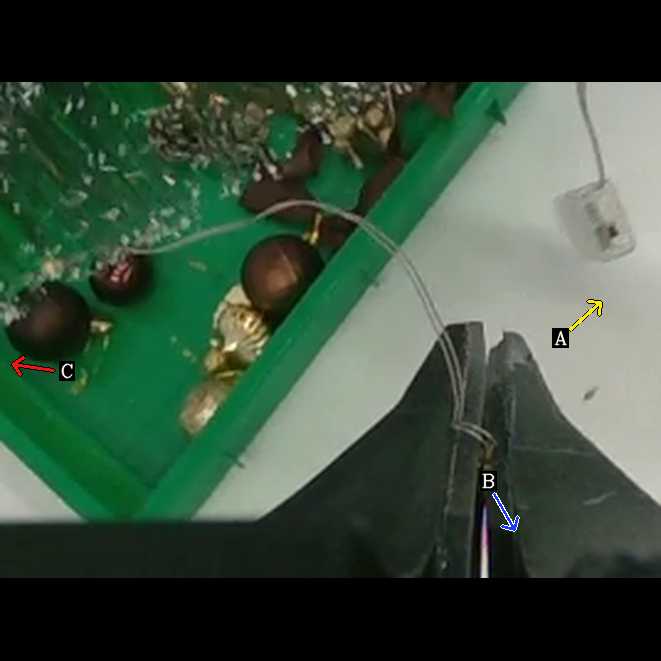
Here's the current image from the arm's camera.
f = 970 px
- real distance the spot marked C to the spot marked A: 14.0 inches.
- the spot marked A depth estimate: 20.4 inches.
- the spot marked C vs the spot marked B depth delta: 21.5 inches.
